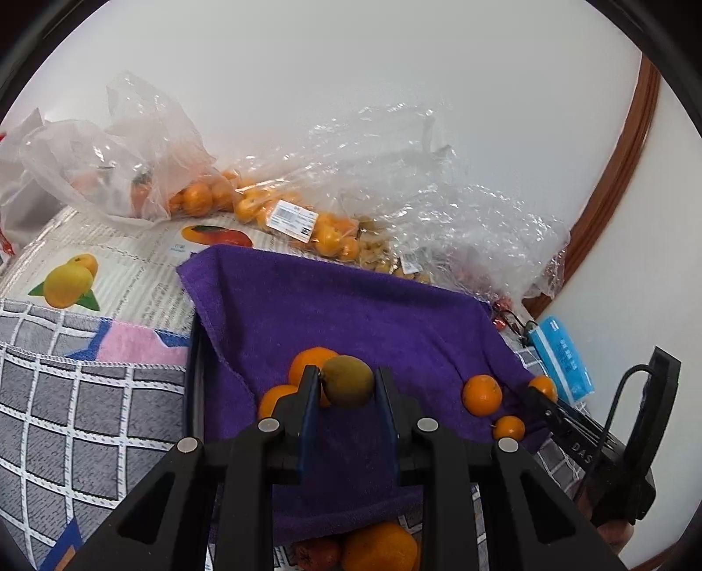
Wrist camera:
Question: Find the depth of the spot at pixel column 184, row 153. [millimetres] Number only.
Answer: 208

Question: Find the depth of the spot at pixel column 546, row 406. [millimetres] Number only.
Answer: 177

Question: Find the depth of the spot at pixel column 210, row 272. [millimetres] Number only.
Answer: 177

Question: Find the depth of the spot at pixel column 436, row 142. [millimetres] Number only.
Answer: 351

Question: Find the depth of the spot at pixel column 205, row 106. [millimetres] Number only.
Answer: 254

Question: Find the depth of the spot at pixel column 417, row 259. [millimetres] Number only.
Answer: 344

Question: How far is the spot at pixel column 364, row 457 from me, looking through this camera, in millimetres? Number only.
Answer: 161

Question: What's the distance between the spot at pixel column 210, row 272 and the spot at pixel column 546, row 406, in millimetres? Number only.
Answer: 295

